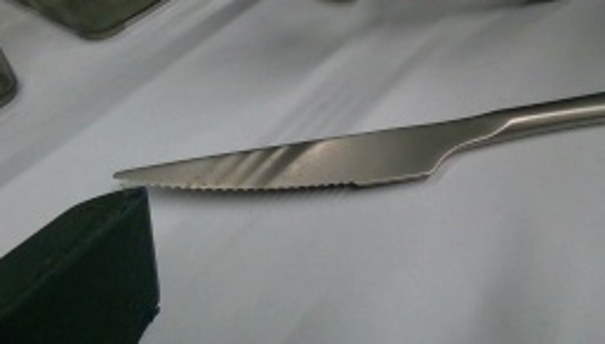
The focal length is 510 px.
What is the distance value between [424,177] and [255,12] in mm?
111

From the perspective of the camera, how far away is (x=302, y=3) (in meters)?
0.226

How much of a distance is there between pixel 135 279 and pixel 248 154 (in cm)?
7.9

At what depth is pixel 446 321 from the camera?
0.419ft

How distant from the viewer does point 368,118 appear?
0.582 ft

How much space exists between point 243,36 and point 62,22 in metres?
0.070

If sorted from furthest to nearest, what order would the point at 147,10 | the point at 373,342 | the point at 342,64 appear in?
the point at 147,10 → the point at 342,64 → the point at 373,342

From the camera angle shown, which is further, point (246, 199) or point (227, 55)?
point (227, 55)

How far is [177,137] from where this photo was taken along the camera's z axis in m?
0.173

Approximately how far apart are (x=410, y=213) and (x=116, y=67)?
12.4 centimetres

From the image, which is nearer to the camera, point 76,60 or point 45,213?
point 45,213

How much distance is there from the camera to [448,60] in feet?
0.651

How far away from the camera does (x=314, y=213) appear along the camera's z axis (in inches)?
5.95

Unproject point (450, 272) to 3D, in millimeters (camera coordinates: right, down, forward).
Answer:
(41, 28, 137)

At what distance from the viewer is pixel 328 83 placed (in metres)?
0.190

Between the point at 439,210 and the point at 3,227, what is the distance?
0.125m

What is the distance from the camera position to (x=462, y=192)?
155mm

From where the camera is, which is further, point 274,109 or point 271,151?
point 274,109

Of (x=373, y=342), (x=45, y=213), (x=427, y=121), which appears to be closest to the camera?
(x=373, y=342)

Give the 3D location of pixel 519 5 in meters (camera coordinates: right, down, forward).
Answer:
(0.100, -0.077, 0.225)

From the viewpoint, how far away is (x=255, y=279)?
0.138 m

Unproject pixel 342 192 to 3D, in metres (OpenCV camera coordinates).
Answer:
(0.013, 0.006, 0.156)

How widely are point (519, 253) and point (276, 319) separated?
0.070m
